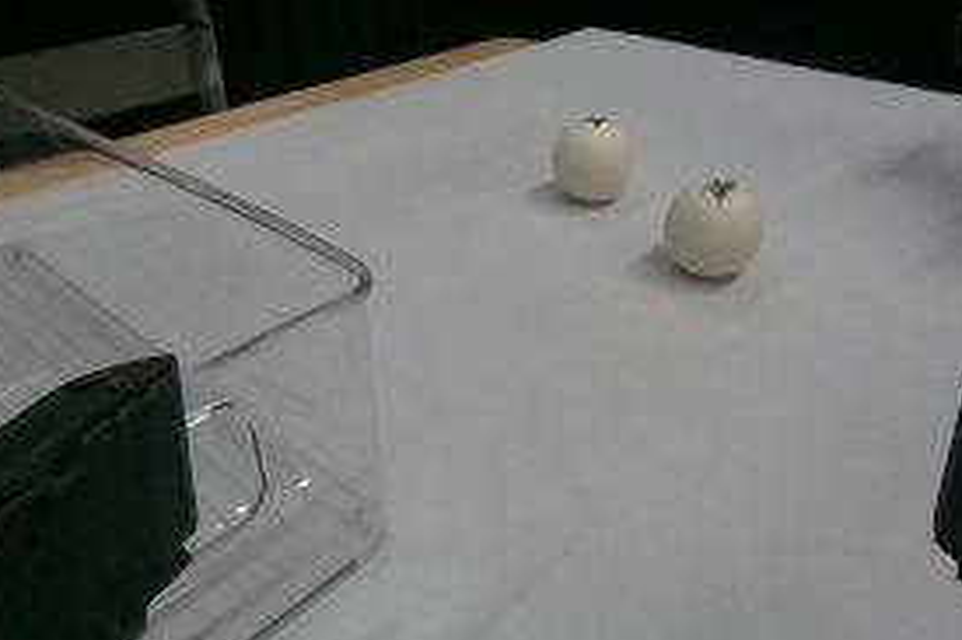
the white ball @ 711,222 breadth: 4 centimeters
